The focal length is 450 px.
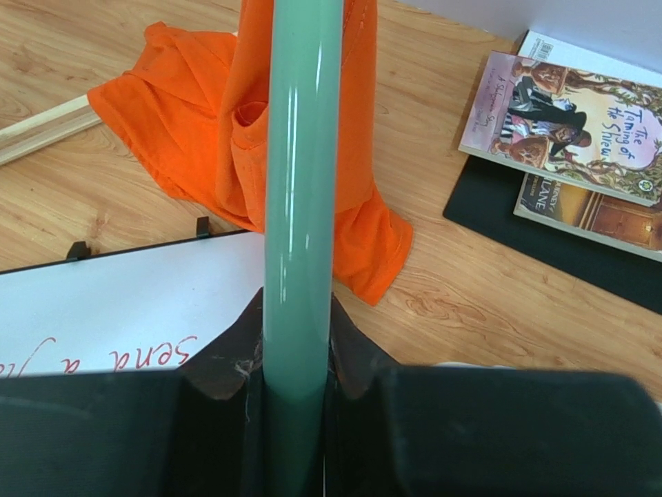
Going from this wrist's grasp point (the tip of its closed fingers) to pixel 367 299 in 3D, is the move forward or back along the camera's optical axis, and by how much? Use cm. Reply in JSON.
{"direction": "forward", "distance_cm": 33.0}

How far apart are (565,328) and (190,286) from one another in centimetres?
38.2

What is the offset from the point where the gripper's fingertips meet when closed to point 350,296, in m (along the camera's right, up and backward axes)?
(0.031, -0.035, -0.335)

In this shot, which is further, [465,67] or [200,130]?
[465,67]

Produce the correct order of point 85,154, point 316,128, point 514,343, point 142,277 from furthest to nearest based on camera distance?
point 85,154 → point 514,343 → point 142,277 → point 316,128

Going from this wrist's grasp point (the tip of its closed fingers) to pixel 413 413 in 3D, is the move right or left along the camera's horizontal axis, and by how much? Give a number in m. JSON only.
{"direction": "right", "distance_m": 0.017}

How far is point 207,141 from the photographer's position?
49.9 cm

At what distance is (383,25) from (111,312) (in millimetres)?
462

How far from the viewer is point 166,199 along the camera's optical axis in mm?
511

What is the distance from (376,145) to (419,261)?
5.68 inches

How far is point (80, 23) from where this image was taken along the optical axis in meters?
0.572

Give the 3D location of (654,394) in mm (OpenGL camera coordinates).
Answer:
(319, -144, -458)

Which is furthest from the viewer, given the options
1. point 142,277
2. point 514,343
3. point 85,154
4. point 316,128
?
point 85,154

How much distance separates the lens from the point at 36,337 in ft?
1.269

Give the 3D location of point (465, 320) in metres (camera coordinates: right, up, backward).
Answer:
(0.140, -0.075, -0.476)

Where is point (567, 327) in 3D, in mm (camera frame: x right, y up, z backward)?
(243, -81, -474)

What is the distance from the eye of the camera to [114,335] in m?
0.377

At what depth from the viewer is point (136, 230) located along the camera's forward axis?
1.649 feet

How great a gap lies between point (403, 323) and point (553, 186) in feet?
0.709

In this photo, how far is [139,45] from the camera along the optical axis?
562 mm

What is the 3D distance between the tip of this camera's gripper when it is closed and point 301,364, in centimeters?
6.6

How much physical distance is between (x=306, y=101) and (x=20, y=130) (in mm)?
548

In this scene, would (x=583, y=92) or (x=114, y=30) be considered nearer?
(x=583, y=92)

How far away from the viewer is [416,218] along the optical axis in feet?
1.647

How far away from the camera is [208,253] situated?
450 millimetres

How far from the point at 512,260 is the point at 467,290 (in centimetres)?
6.0

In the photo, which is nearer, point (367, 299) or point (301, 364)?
point (301, 364)
